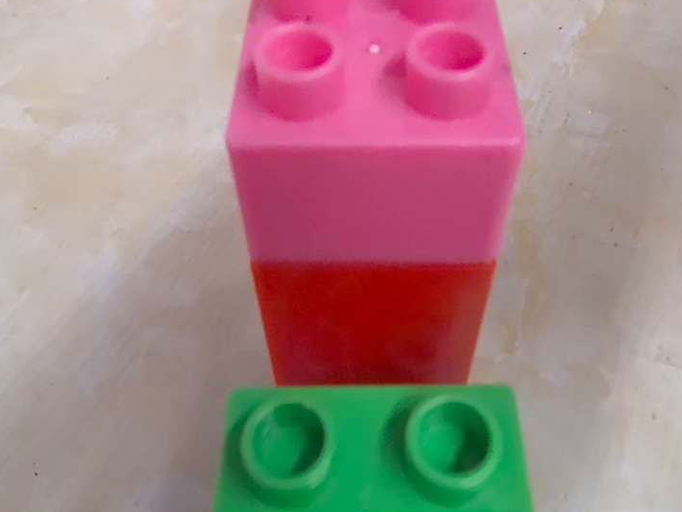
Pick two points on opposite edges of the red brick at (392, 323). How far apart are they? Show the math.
Real size: about 3.0 cm
Edge pixels: (264, 324), (481, 323)
Size in pixels = sqrt((481 - 264)^2 + (324 - 323)^2) = 217 px
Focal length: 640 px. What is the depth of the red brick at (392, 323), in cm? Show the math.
Depth = focal length * real size / size in pixels = 640 * 3.0 / 217 = 8.8 cm
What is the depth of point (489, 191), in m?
0.071
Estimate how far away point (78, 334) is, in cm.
18.9
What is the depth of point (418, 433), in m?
0.065
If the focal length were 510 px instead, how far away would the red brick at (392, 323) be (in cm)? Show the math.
Depth = focal length * real size / size in pixels = 510 * 3.0 / 217 = 7.1 cm
